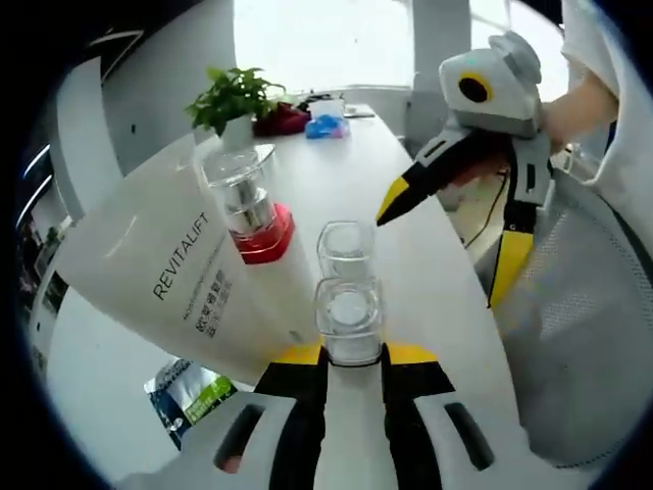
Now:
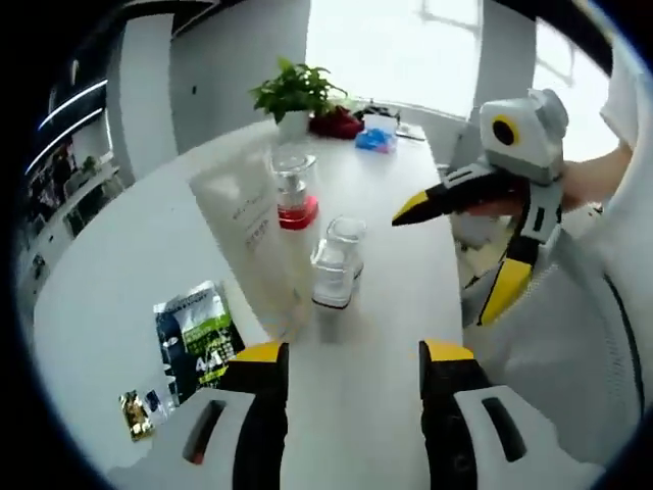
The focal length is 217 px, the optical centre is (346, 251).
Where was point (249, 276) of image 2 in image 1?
[227, 361]
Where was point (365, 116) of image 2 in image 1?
[310, 105]
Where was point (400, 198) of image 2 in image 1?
[372, 179]
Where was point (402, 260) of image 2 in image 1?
[400, 249]
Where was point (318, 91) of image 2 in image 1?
[256, 92]
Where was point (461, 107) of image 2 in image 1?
[402, 76]
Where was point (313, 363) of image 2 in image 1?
[343, 406]
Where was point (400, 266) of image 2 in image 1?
[400, 257]
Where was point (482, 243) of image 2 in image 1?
[457, 204]
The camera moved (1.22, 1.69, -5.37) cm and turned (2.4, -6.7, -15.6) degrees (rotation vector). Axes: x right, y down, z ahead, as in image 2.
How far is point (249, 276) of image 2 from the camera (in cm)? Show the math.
Match in image 1: (227, 361)
Lens distortion: too large to triangulate
Depth by eye ~ 12.3 cm
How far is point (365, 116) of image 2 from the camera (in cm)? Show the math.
Match in image 1: (310, 105)
Lens distortion: too large to triangulate
Depth by eye ~ 69.7 cm
